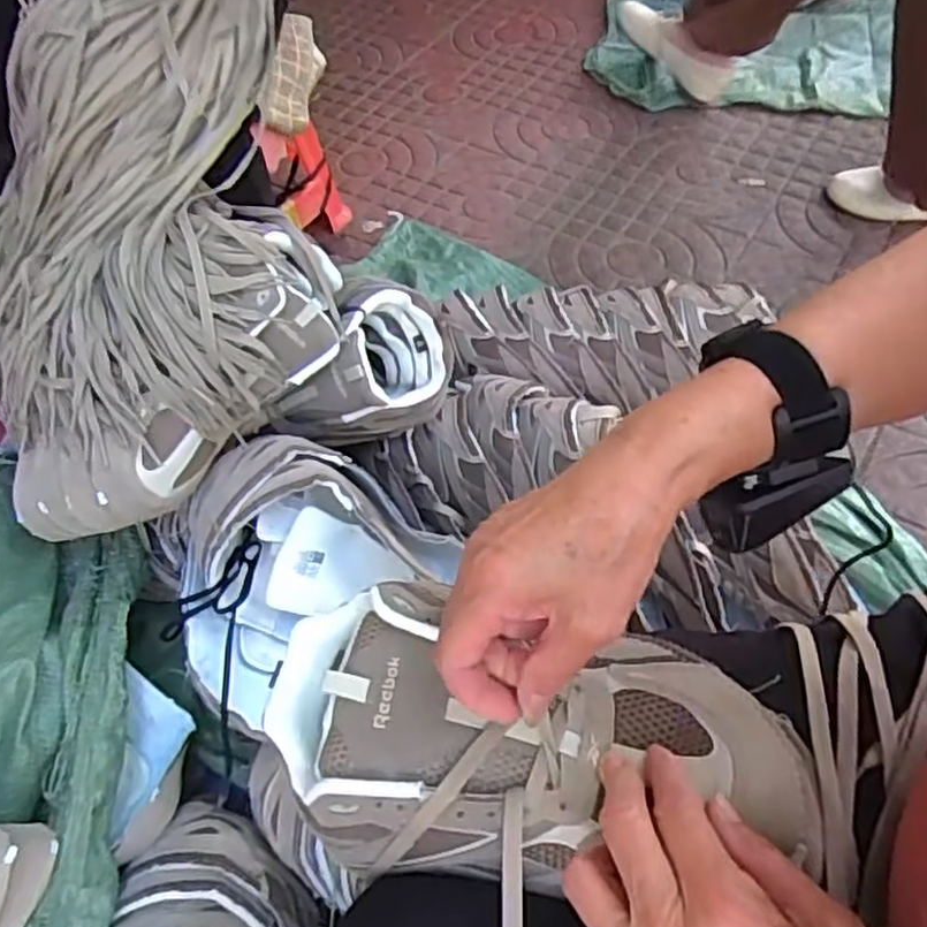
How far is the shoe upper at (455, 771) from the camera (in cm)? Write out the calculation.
Opposite edges: (264, 739), (787, 725)
Actual size: about 25.2 cm
Size in pixels = sqrt((787 - 264)^2 + (739 - 725)^2) = 523 px
Focal length: about 790 px
Distance = focal length * actual size / size in pixels = 790 * 25.2 / 523 = 38.1 cm
